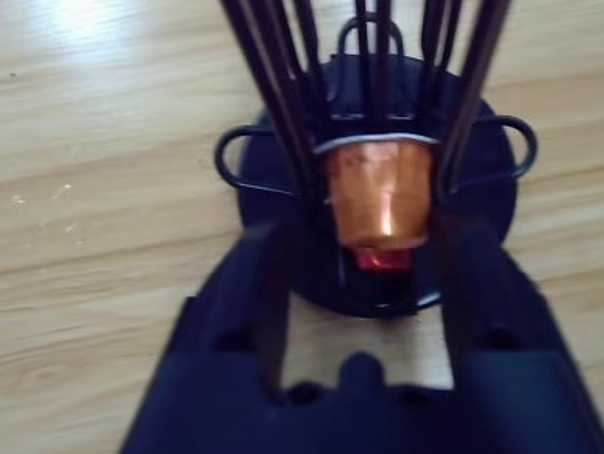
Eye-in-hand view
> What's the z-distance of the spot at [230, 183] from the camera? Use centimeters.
18.1 cm.
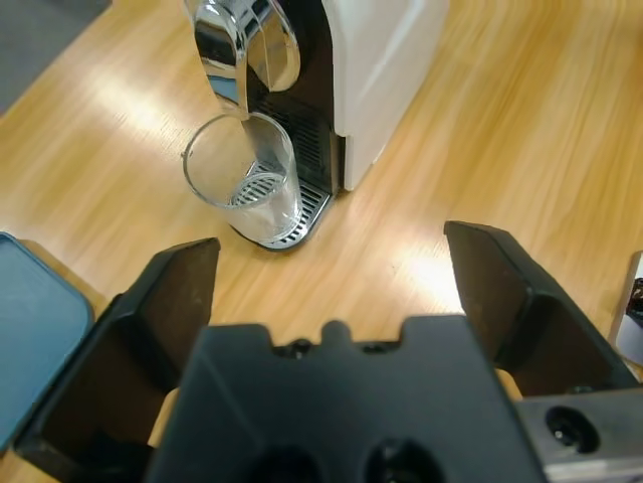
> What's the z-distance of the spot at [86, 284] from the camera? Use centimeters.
28.8 cm.
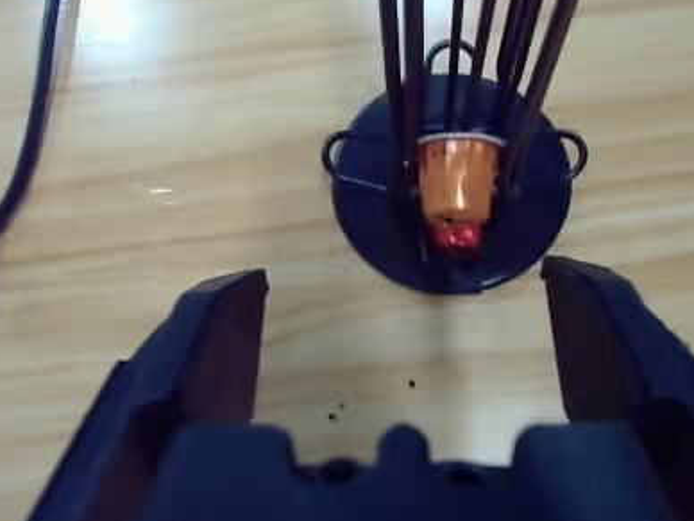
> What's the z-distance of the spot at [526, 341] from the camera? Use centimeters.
22.5 cm.
